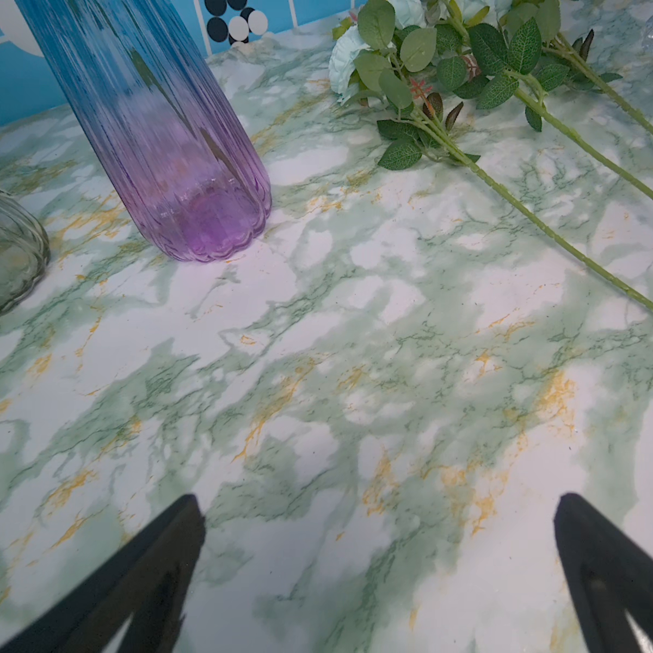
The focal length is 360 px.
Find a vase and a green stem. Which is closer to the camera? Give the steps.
Vase: at (170, 141), depth ≈ 23.7 cm
Green stem: at (525, 98), depth ≈ 34.6 cm
Comparison: 23.7 < 34.6
Closer: vase
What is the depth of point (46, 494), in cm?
21.7
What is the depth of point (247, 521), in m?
0.21
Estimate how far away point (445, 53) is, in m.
0.39
